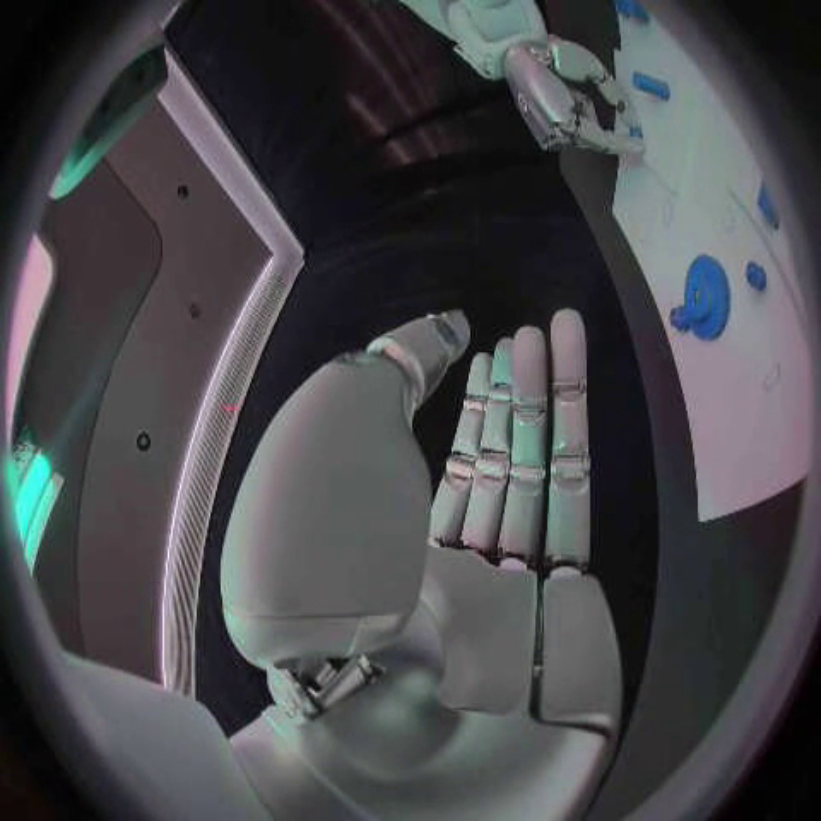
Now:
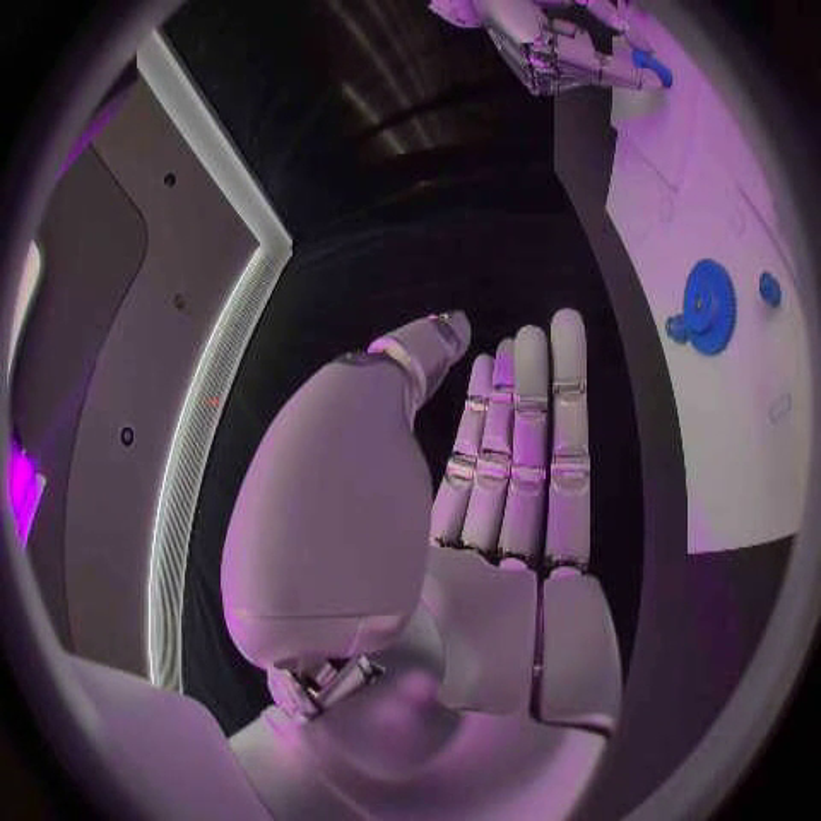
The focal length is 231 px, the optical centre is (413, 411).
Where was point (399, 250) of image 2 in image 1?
[410, 257]
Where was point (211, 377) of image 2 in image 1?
[226, 384]
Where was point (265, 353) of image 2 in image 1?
[280, 360]
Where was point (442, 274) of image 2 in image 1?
[453, 279]
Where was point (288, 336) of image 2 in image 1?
[302, 343]
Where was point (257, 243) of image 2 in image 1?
[270, 254]
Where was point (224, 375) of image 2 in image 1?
[239, 382]
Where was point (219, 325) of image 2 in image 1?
[233, 334]
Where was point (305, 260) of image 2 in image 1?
[317, 269]
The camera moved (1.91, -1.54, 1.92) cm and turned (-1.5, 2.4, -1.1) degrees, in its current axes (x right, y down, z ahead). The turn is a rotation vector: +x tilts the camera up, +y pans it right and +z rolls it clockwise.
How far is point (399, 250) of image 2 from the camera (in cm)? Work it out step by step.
Same point in image 1: (410, 257)
Lens distortion: too large to triangulate
Depth: about 88.3 cm
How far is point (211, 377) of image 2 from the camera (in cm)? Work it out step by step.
Same point in image 1: (226, 384)
Lens distortion: too large to triangulate
Depth: about 98.8 cm
